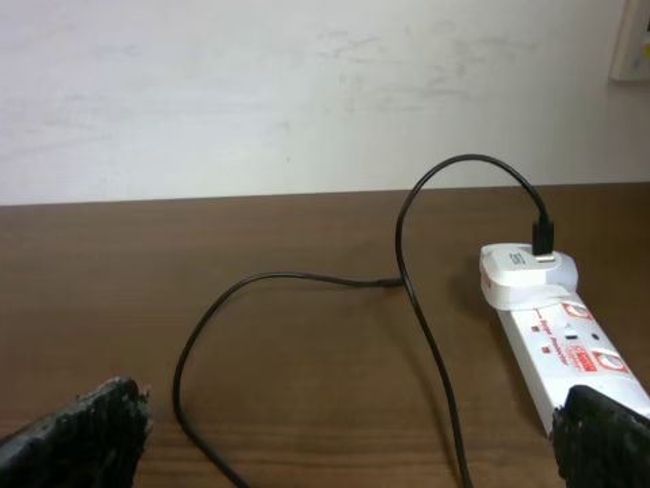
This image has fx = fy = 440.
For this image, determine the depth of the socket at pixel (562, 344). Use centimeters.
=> 29.7 centimeters.
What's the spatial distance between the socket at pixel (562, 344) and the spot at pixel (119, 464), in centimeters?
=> 29.5 centimeters.
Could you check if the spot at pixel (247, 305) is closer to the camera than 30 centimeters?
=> Nope.
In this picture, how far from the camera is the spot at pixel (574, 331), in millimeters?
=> 308 millimeters.
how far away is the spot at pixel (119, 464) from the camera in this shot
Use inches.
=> 3.5 inches.
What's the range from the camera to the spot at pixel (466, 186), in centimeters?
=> 61.8 centimeters.
